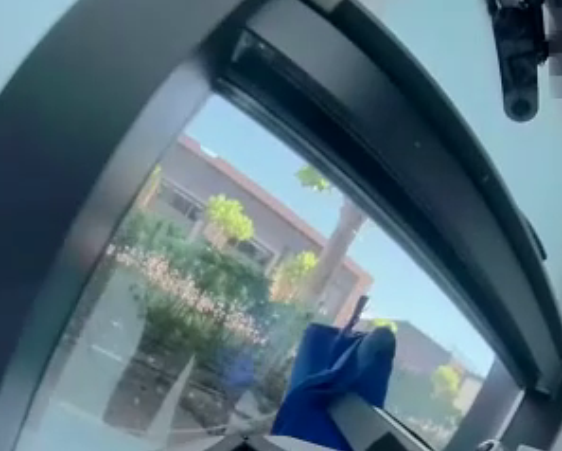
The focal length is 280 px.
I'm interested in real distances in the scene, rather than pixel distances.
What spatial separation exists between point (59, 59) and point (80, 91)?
0.081 ft

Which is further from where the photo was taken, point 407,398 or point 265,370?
point 407,398

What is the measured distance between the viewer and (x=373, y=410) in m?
0.16

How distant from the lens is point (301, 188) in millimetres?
327

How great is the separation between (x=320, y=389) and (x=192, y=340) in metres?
0.17

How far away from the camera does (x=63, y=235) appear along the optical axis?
11.6cm

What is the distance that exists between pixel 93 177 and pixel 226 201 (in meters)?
0.17

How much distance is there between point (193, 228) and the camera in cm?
28.2

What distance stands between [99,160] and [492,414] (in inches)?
35.72

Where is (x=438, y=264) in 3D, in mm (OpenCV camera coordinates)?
(206, 43, 359)

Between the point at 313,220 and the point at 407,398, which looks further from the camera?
the point at 407,398

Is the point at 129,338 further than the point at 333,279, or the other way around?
the point at 333,279

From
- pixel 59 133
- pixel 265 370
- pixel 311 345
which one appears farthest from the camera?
pixel 265 370

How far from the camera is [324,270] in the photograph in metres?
0.34

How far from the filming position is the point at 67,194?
0.389 ft

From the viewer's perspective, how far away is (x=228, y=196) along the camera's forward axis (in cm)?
29.6

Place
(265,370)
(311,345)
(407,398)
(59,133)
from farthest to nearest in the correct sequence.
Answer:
1. (407,398)
2. (265,370)
3. (311,345)
4. (59,133)

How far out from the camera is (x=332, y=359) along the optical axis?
19.8cm

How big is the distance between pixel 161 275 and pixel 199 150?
5.14 inches

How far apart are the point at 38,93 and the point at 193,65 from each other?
8.8 centimetres

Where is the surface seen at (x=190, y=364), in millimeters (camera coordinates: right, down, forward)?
(-101, 154, 283)

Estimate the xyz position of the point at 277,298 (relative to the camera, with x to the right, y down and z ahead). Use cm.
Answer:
(-0.3, 8.3, 32.3)

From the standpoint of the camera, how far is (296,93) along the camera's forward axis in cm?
28.4
